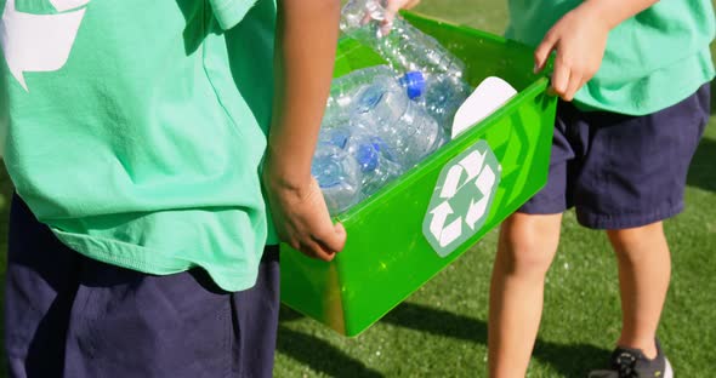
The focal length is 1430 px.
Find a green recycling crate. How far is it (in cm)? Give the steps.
Location: (430, 193)
Opposite edges: (325, 324), (532, 55)
Apparent size = √((532 − 325)² + (324 − 55)²) = 339 px
Physical size ≈ 41.6 cm
Distance from the camera = focal length × physical size / apparent size = 1430 × 41.6 / 339 = 175.5 cm
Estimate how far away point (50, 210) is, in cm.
152.5
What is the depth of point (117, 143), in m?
1.503
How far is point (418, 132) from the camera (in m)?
1.926
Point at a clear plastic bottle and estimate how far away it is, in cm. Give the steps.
Location: (363, 80)
Opposite edges: (328, 98), (421, 74)
Apparent size = √((421 − 328)² + (98 − 74)²) = 96 px
Physical size ≈ 13.7 cm
Distance from the camera = focal length × physical size / apparent size = 1430 × 13.7 / 96 = 204.1 cm
